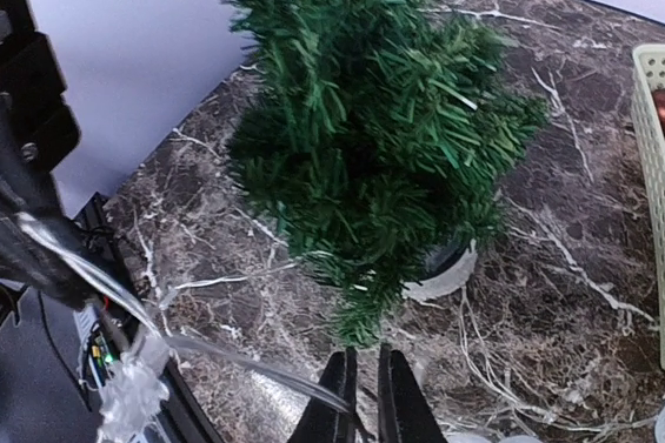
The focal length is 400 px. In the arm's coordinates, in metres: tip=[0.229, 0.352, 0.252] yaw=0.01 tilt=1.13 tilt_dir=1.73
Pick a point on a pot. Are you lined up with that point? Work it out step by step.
Pot: pixel (451, 264)
Where the gripper would land if lowered vertically: (462, 405)
Offset right in the image ≈ 0.008 m, ignoring height (the point only appears left of the landing spot because of the viewpoint)
Offset up in the image ≈ 0.098 m
Image right, in the arm's axes = (cos(yaw), sin(yaw)) = (cos(0.01), sin(0.01)) = (1.000, 0.010)
Image up, in the arm's axes = (-sin(yaw), cos(yaw)) = (-0.010, 1.000)
Move = offset right · image right + offset up · image up = 0.008 · (1.000, 0.010) + 0.098 · (-0.010, 1.000) = (0.007, 0.098) m
Target = tip + move = (0.229, 0.352) + (0.007, 0.098) = (0.236, 0.450) m
Length of the move = √(0.007² + 0.098²) = 0.098 m
Lined up (within 0.02 m)? 0.098 ≥ 0.02, so no
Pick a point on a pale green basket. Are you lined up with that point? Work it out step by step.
Pale green basket: pixel (660, 62)
Where the gripper would land if lowered vertically: (462, 405)
Offset right in the image ≈ 0.247 m
Offset up in the image ≈ 0.251 m
Image right, in the arm's axes = (cos(yaw), sin(yaw)) = (cos(0.01), sin(0.01)) = (1.000, 0.010)
Image up, in the arm's axes = (-sin(yaw), cos(yaw)) = (-0.010, 1.000)
Move = offset right · image right + offset up · image up = 0.247 · (1.000, 0.010) + 0.251 · (-0.010, 1.000) = (0.244, 0.253) m
Target = tip + move = (0.229, 0.352) + (0.244, 0.253) = (0.473, 0.605) m
Length of the move = √(0.244² + 0.253²) = 0.351 m
Lined up (within 0.02 m)? 0.351 ≥ 0.02, so no
